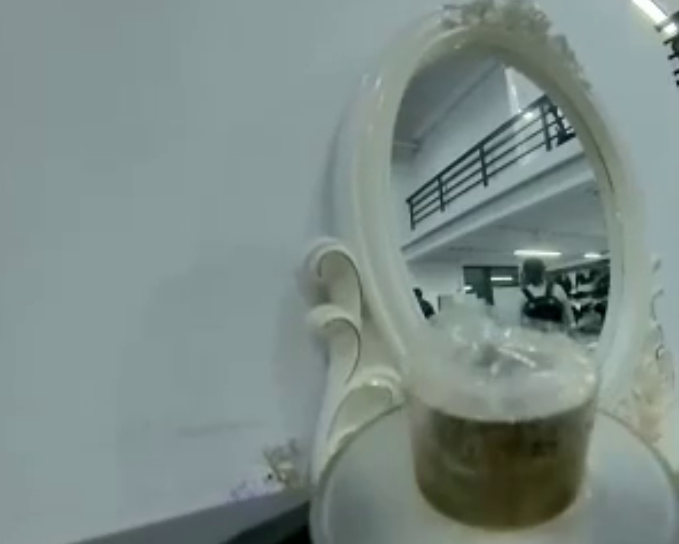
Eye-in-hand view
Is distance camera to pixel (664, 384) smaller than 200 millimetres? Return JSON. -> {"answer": false}
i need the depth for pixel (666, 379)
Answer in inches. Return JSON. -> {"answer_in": 16.2}
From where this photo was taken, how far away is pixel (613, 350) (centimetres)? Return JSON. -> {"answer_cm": 42.7}
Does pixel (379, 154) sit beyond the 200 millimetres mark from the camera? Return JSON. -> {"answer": true}
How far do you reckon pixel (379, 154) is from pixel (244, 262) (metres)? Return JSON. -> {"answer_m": 0.173}
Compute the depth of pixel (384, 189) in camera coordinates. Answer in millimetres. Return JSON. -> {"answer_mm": 354}
